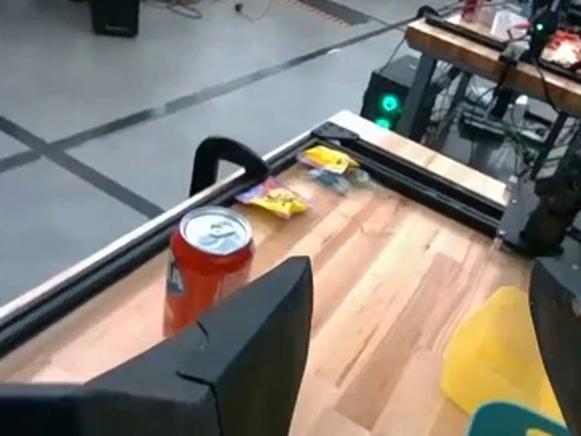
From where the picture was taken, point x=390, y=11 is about 5.24 meters away.
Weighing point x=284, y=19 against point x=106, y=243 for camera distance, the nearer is point x=106, y=243.
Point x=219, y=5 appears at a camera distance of 4.34 meters.
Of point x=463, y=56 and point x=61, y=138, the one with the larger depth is point x=61, y=138.
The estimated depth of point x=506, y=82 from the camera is 1.56 meters.
